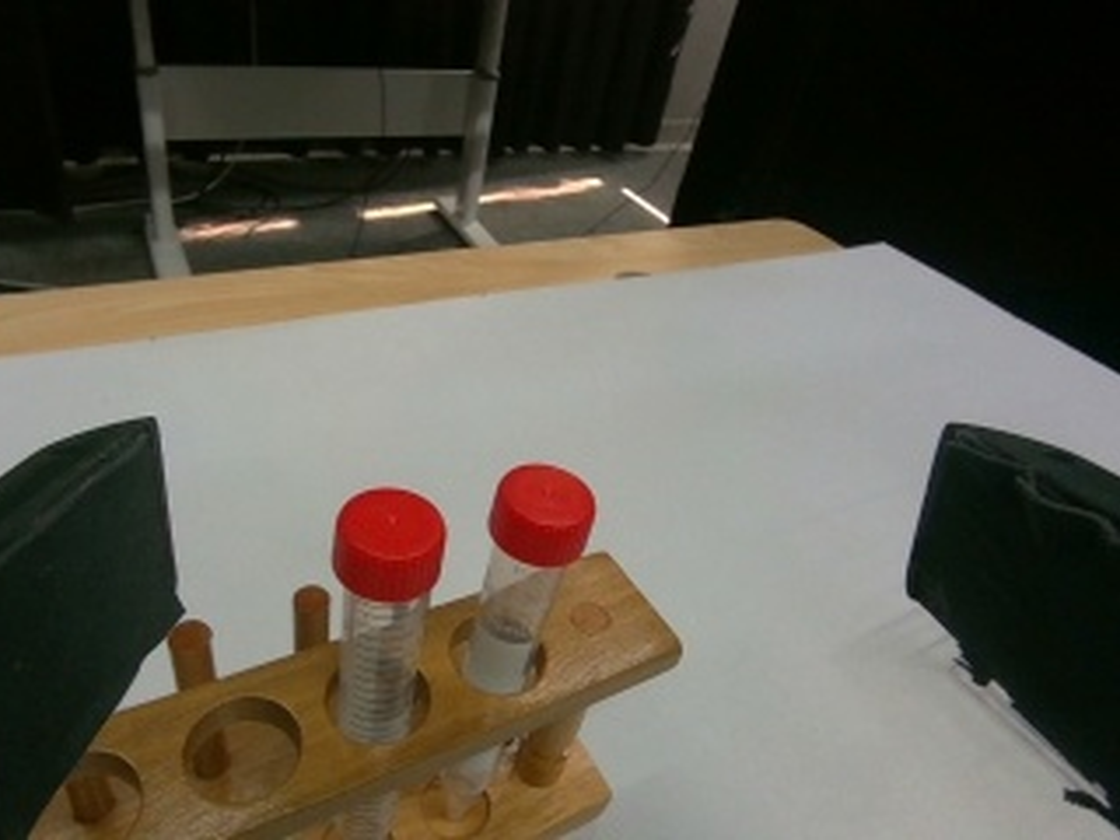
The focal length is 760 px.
Operator: For the red cap at pixel 390,523 to come late in a sideways sweep across the picture, which side should the sweep start on, left or right?
Robot: right
Operator: To move the wooden tube rack at pixel 302,775 farther from the frame's centre, would a right or left pan of the camera help?
Robot: right
